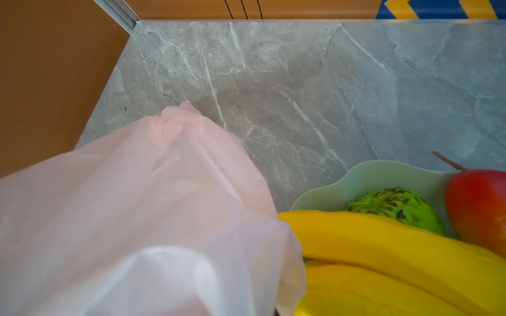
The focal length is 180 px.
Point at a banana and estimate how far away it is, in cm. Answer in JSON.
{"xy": [456, 270], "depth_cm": 8.8}
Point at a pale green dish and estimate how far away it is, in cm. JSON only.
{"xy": [373, 176], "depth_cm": 17.1}
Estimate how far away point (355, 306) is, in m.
0.090
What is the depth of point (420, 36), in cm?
24.1
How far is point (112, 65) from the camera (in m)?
0.522
